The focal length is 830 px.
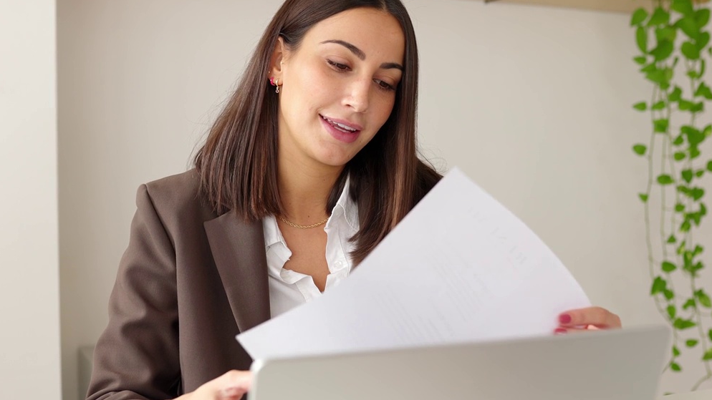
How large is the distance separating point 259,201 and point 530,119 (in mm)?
1905

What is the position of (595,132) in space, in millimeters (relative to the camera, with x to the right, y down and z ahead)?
(935, -263, 3253)

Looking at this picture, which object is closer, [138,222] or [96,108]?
[138,222]

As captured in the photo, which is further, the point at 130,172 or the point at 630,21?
the point at 630,21

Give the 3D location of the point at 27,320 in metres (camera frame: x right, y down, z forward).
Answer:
(-0.83, 0.30, 2.10)

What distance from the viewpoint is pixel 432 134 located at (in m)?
3.00

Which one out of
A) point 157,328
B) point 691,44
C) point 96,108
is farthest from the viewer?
point 691,44

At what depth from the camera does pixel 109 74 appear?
253 cm

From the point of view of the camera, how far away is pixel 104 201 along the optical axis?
2561 mm

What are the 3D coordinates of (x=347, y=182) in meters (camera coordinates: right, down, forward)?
(-0.02, -0.03, 1.61)

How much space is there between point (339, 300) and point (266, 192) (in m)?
0.70

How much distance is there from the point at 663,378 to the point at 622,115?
1.09m

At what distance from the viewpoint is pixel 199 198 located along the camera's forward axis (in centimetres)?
143

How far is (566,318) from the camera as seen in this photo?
0.95m

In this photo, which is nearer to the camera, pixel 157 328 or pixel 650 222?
pixel 157 328

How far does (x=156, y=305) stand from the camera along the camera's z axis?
4.31 ft

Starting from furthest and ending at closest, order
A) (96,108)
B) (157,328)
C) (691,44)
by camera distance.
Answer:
(691,44), (96,108), (157,328)

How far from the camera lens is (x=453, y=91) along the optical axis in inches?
119

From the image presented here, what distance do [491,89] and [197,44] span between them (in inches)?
43.2

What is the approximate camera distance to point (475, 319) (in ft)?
2.84

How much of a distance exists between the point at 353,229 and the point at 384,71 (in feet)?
1.07

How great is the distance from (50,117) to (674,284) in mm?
2525

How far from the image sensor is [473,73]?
3039 millimetres
